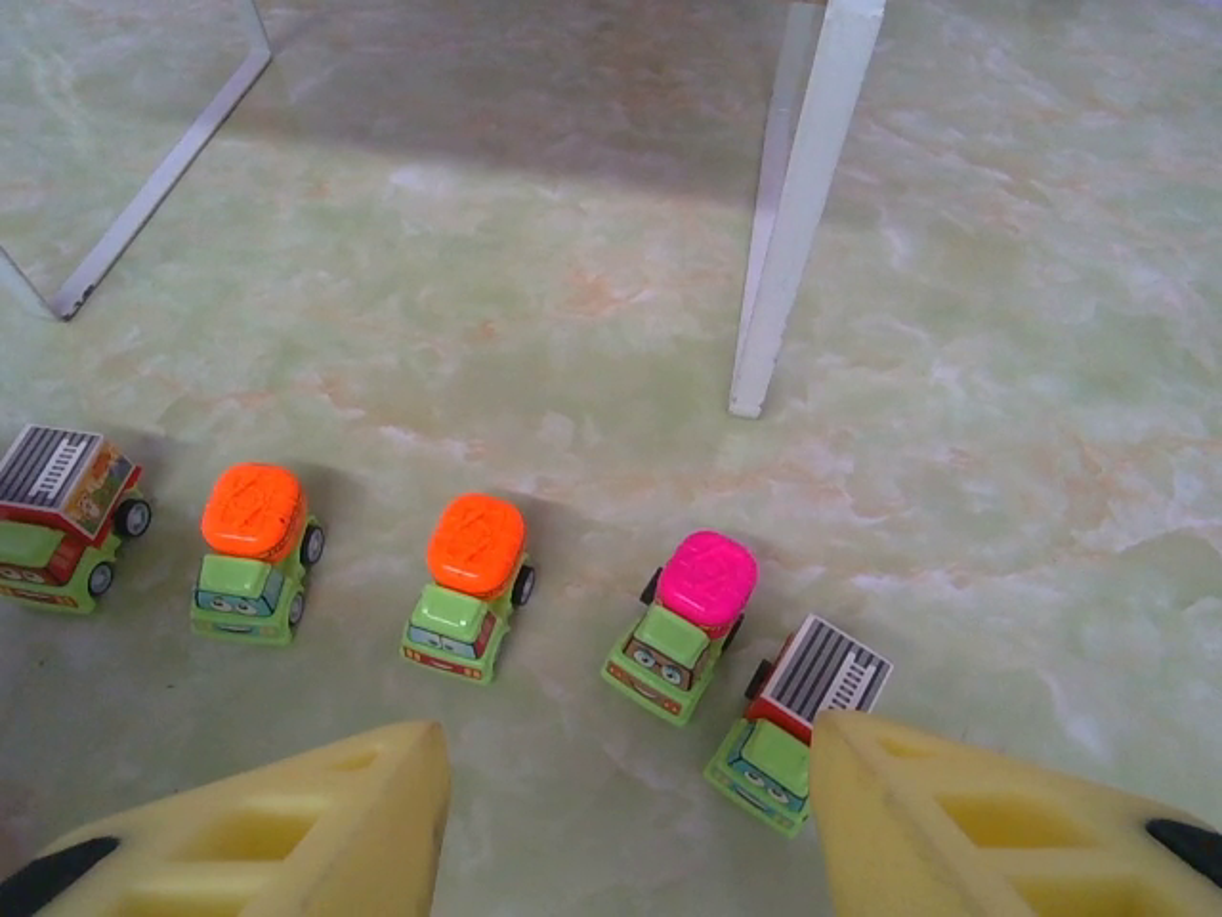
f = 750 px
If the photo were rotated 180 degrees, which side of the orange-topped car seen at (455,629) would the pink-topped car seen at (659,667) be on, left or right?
Left
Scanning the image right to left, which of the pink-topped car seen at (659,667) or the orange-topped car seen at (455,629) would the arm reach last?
The orange-topped car
